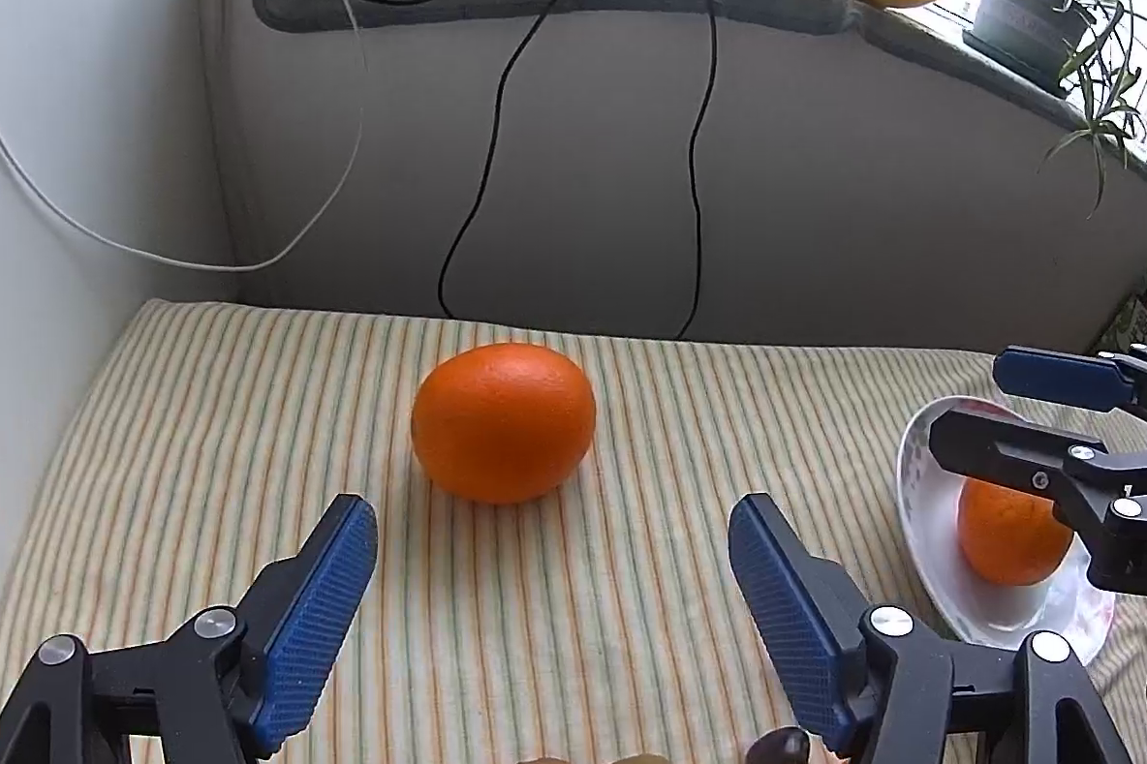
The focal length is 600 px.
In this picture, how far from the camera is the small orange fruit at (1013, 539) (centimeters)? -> 20.1 centimeters
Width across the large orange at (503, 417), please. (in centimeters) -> 7.2 centimeters
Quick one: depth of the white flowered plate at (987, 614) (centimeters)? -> 21.5 centimeters
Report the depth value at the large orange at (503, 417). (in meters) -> 0.215 meters
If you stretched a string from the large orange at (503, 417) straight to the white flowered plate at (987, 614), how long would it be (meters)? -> 0.257 meters
